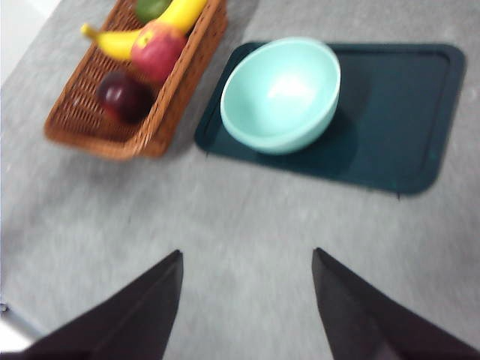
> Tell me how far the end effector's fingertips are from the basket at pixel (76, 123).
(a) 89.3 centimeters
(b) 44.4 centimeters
(b) 44.4 centimeters
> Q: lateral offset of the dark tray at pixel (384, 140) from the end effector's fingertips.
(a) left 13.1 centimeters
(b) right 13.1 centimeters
(b) right 13.1 centimeters
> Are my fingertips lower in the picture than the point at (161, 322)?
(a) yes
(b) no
(b) no
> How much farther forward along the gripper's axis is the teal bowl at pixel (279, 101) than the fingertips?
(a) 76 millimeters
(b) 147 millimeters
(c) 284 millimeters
(c) 284 millimeters
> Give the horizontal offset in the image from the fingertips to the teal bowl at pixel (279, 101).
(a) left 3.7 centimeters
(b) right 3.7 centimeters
(b) right 3.7 centimeters
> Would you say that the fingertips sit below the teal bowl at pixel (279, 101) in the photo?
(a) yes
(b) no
(a) yes
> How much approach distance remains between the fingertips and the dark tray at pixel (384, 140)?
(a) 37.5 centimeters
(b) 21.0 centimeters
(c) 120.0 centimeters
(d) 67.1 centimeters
(b) 21.0 centimeters
